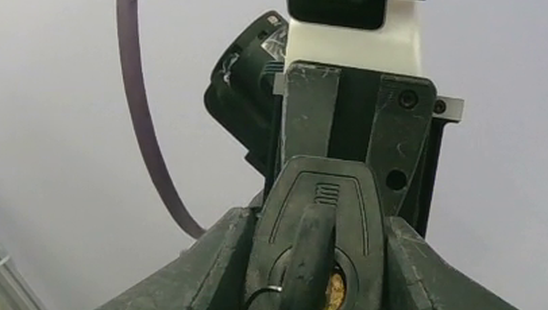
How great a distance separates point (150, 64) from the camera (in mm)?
710

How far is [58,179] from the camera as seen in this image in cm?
72.0

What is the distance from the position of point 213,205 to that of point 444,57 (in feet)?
1.15

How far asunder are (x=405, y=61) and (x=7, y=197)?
0.61 meters

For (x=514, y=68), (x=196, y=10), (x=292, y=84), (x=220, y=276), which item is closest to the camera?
(x=220, y=276)

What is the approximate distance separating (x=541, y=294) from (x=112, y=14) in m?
0.69

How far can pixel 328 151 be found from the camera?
223mm

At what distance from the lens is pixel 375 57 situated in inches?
9.47

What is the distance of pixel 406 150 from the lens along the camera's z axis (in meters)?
0.22

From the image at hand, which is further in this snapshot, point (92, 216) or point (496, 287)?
point (496, 287)

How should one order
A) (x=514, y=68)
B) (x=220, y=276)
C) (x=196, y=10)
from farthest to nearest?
(x=514, y=68)
(x=196, y=10)
(x=220, y=276)

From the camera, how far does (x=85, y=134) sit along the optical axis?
71.3cm

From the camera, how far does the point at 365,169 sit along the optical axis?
0.13 m

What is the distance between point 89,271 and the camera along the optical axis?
29.15 inches

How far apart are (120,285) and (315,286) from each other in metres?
0.68

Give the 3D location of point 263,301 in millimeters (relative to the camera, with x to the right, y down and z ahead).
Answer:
(-2, 30, 120)

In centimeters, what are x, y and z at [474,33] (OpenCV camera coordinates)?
(26.2, -15.9, 74.5)

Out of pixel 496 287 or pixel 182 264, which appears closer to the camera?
pixel 182 264

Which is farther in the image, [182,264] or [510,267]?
[510,267]

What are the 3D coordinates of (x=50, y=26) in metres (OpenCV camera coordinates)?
(-0.253, -0.147, 0.690)

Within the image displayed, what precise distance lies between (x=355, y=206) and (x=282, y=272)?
22 mm

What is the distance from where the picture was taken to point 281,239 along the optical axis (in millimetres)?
126

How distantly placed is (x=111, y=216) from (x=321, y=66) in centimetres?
55.7
